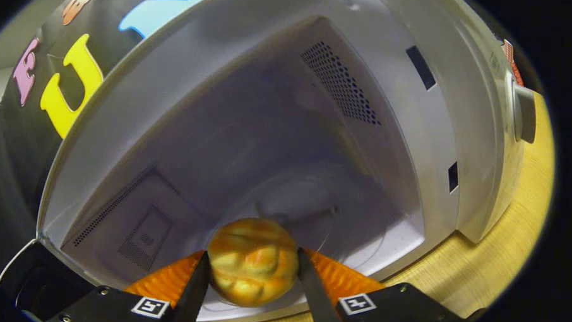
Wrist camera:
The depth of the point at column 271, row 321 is 14.6 centimetres.
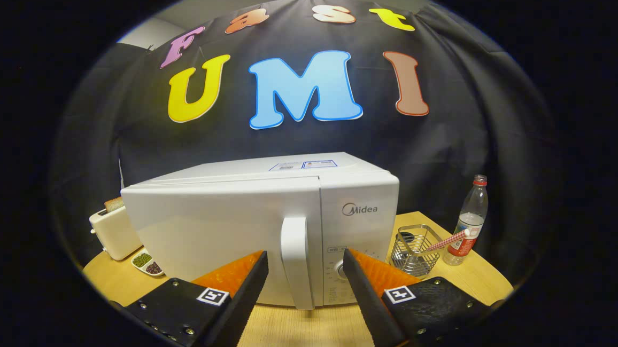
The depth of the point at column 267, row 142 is 51.2 centimetres.
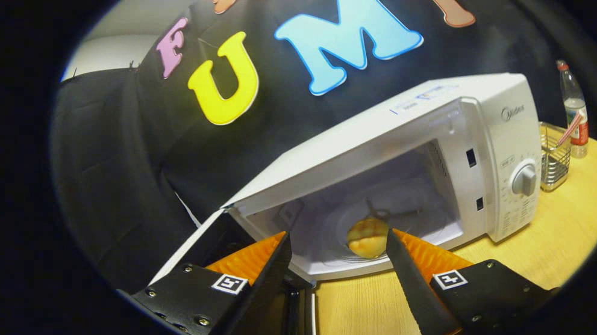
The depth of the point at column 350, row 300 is 23.0 centimetres.
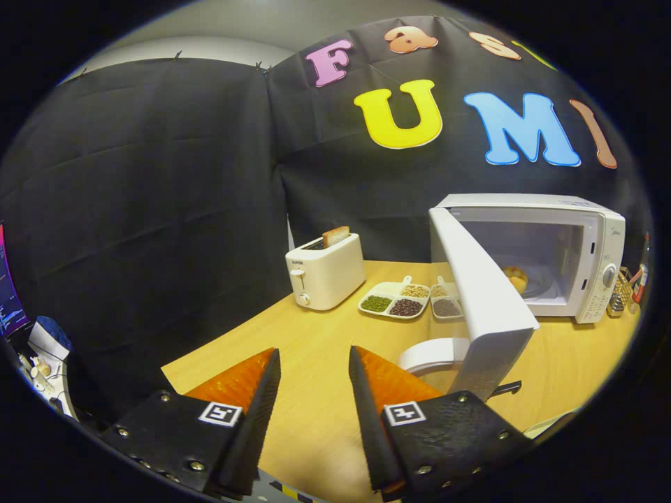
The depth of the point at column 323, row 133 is 77.7 centimetres.
